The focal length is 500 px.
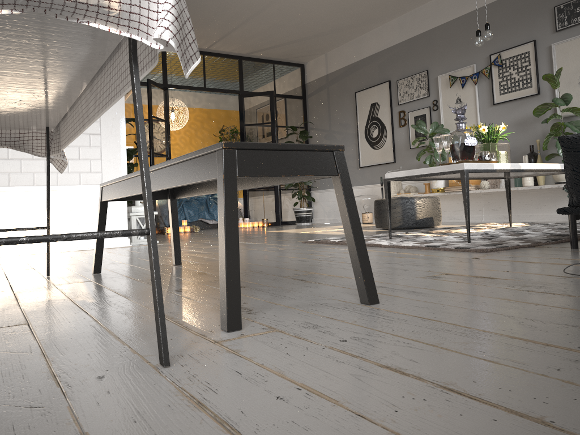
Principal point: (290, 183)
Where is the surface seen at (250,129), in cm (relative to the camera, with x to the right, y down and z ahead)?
(-68, -92, 864)

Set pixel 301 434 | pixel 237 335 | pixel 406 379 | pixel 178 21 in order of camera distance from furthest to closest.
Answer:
pixel 237 335 > pixel 178 21 > pixel 406 379 > pixel 301 434

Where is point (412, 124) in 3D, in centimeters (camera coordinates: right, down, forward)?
(160, -76, 652)

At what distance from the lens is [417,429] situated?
618mm

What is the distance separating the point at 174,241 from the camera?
9.02 feet

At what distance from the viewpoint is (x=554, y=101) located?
16.3 feet

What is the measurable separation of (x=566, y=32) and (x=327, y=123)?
14.1 ft

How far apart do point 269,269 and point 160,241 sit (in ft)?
11.5

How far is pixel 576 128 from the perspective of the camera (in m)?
4.84

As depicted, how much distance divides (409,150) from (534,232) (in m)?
3.66

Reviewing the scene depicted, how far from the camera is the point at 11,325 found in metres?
1.37

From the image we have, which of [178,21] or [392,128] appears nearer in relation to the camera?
[178,21]

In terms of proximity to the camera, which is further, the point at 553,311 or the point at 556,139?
the point at 556,139

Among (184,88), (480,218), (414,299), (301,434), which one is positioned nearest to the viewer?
(301,434)

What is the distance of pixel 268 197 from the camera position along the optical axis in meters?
8.52

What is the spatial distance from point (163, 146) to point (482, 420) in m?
7.53

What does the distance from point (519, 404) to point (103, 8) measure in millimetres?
946

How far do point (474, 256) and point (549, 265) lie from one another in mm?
451

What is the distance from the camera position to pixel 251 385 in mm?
801

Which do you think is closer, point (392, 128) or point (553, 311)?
point (553, 311)

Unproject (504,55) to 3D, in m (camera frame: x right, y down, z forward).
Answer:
(2.50, -1.49, 5.84)

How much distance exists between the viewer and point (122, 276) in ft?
7.89

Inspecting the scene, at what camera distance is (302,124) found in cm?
936
